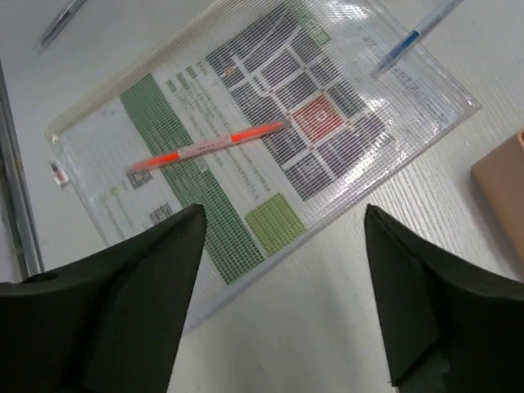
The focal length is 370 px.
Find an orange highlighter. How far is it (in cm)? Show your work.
Pixel: (202, 148)
Edge pixels: (128, 169), (290, 123)
Size in pixels = sqrt((290 - 128)**2 + (169 - 123)**2) = 168 px
True size ~ 15.3 cm
Distance = focal length * true size / size in pixels = 370 * 15.3 / 168 = 33.7 cm
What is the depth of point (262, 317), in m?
0.290
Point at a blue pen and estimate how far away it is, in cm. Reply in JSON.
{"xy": [442, 10], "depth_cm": 32.0}
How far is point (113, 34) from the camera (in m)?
0.370
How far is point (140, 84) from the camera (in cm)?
34.9
